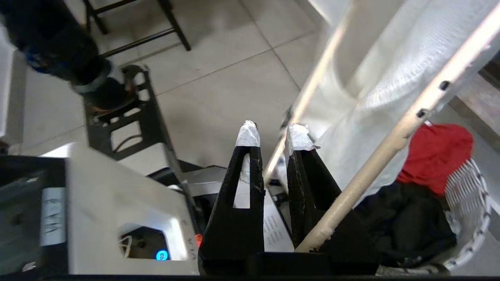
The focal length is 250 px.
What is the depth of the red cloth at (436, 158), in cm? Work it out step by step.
Real size ≈ 13.4 cm
Opposite edges: (427, 186), (449, 124)
Apparent size = sqrt((449 - 427)^2 + (186 - 124)^2) = 66 px
Distance = focal length * real size / apparent size = 250 * 13.4 / 66 = 50.8 cm
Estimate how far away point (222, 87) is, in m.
1.12
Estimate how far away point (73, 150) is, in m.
0.21
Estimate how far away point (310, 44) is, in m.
1.17
